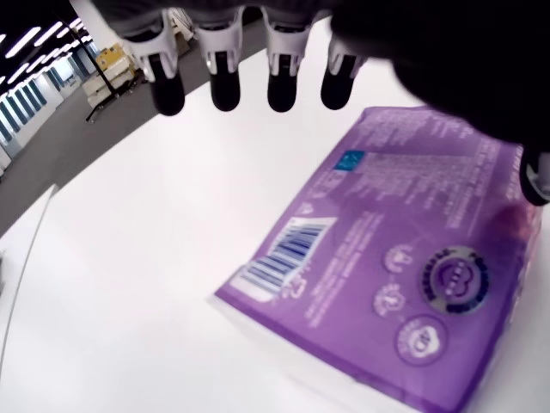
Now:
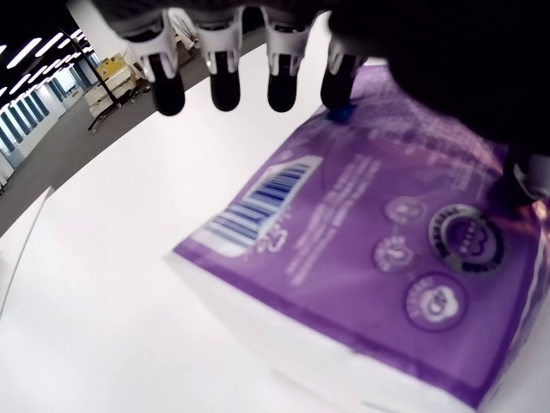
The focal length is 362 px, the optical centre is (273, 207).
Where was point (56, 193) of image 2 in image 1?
[59, 193]
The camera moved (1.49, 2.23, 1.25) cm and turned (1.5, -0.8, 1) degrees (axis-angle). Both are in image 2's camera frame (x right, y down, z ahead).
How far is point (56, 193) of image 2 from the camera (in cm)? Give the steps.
Same point in image 1: (59, 193)
Lens distortion: too large to triangulate
Depth ~ 59.0 cm
